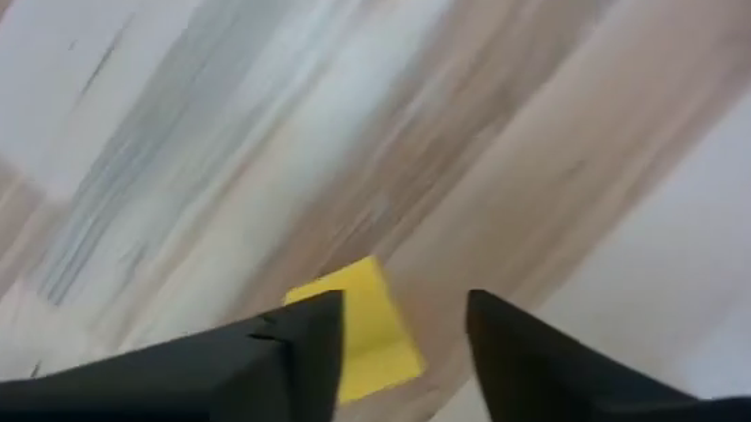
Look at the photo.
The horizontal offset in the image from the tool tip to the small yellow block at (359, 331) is 1.2 cm to the left.
